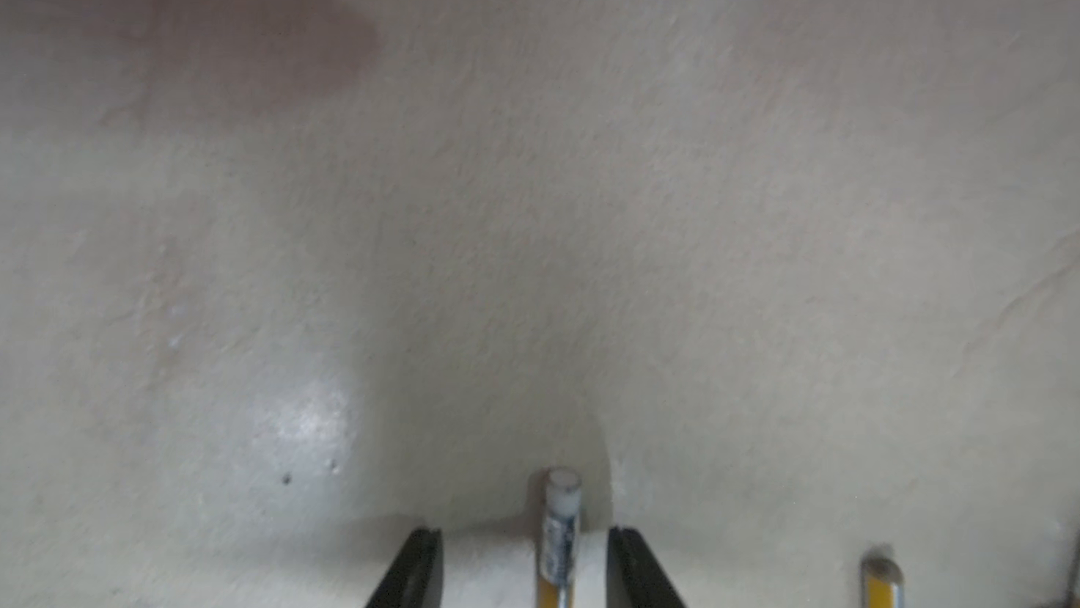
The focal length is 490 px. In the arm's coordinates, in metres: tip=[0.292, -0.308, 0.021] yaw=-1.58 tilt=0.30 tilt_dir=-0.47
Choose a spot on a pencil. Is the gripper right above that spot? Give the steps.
Pencil: pixel (881, 570)
Spot straight below the gripper: (529, 540)
Error right in the image ≈ 0.077 m
Error up in the image ≈ -0.013 m
Image right, in the arm's axes = (cos(yaw), sin(yaw)) = (cos(-1.58), sin(-1.58)) = (-0.009, -1.000)
Image up, in the arm's axes = (-sin(yaw), cos(yaw)) = (1.000, -0.009)
Move = error right × image right + error up × image up = 0.077 × (-0.009, -1.000) + (-0.013) × (1.000, -0.009) = (-0.014, -0.077) m
New position = tip + move = (0.292, -0.308) + (-0.014, -0.077) = (0.278, -0.385) m
Distance to move = √((-0.014)² + (-0.077)²) = 0.078 m
Lined up (within 0.02 m)? 0.078 ≥ 0.02, so no
